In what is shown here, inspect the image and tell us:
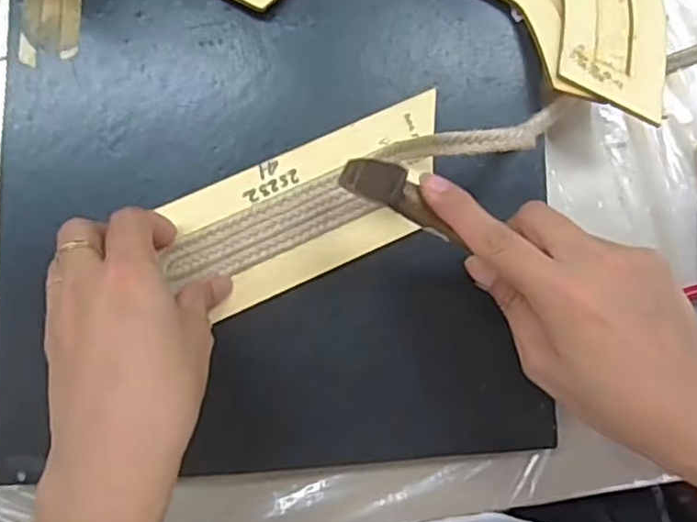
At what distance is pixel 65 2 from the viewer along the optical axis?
0.365 metres

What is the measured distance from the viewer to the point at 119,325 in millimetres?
278

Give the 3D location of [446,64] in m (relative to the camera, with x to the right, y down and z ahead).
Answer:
(0.058, -0.116, 0.376)

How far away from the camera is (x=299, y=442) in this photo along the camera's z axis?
0.372 meters

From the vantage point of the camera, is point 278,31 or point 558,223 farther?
point 278,31

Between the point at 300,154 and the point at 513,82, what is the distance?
13.4 cm

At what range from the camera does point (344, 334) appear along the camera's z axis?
37.4 cm

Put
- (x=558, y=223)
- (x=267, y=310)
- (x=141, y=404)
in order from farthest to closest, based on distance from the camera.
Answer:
(x=267, y=310)
(x=558, y=223)
(x=141, y=404)

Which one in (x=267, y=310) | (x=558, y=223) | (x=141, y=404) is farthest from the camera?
(x=267, y=310)

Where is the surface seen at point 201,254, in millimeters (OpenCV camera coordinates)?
(-79, -5, 365)

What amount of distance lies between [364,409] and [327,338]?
44 millimetres

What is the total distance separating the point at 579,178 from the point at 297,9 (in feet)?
0.659

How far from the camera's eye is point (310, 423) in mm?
373

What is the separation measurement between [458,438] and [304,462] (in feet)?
0.282

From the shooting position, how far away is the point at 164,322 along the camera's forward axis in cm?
28.3

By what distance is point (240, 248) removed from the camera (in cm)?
36.6

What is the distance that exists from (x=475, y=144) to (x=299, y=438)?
0.184 metres

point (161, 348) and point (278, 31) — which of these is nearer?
point (161, 348)

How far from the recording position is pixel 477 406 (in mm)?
380

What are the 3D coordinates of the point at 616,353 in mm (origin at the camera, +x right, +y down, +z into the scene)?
(114, 38, 280)

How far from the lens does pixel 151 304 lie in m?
0.284

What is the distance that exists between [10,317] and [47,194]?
2.69 inches

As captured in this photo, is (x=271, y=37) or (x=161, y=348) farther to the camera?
(x=271, y=37)
